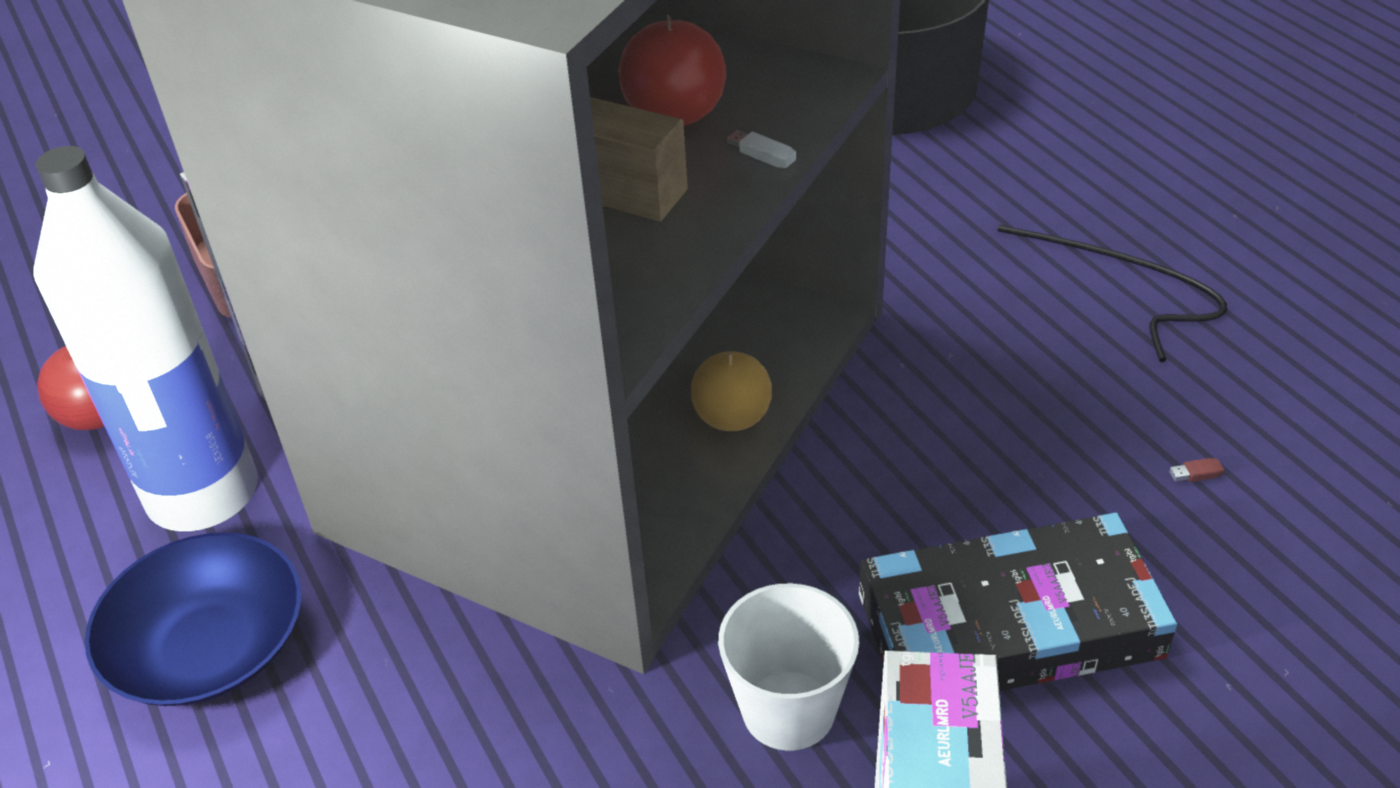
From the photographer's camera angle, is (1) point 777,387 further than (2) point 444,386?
Yes

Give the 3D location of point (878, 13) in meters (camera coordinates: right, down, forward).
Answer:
(0.128, -0.273, 1.034)

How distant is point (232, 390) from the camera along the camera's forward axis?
1209mm

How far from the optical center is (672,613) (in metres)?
1.003

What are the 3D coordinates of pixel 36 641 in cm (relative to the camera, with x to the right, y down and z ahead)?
(-47.4, 17.7, 102.9)

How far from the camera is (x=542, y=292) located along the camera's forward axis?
76.9 cm

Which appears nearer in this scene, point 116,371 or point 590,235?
point 590,235

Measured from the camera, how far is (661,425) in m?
1.135

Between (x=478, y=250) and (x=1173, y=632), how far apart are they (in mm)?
525

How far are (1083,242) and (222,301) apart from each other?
767mm

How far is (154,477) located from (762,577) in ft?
1.480

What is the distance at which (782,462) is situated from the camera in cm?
112.1

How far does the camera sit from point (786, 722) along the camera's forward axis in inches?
35.52

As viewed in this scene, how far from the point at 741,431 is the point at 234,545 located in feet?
1.271

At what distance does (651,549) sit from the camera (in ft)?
3.428

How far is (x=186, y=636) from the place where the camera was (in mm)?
1021

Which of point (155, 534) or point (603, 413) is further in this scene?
point (155, 534)

